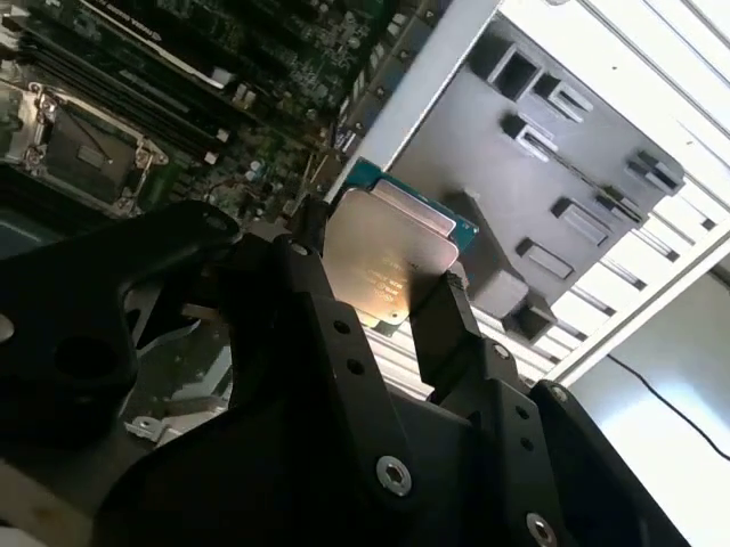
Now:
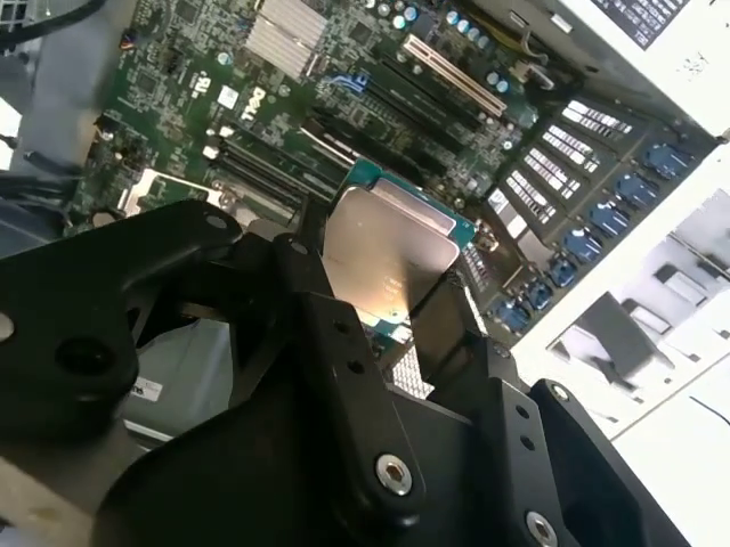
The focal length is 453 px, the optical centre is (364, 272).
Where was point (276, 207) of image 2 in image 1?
[107, 117]
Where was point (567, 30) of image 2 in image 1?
out of view
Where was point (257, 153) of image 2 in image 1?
[73, 49]
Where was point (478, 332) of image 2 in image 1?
on the gripper
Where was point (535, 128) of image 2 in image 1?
[381, 18]
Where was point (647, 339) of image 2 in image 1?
[502, 258]
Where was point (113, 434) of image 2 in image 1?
on the gripper
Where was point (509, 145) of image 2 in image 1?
[356, 42]
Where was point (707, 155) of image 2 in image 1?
out of view
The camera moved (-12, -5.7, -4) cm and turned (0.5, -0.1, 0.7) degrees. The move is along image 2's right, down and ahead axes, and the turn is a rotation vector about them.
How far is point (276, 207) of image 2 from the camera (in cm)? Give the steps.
Match in image 1: (107, 117)
Lens distortion: small
Without the rotation = (107, 117) rotated by (-0.5, 0.1, -0.7) degrees = (107, 125)
Disparity in x = 107 − 276 = -169 px
Pixels from centre = 107 − 364 = -257 px
Depth = (focal length × move right − pixels from centre × move ahead) ÷ disparity = (453 × (-12) − (-257) × (-4)) ÷ (-169) = (-5436 − 1028) ÷ (-169) = -6464 ÷ (-169) = 38.2 cm
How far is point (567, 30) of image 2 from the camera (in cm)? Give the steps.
Match in image 1: out of view, so can't triangulate
Depth by eye ≈ 20.4 cm
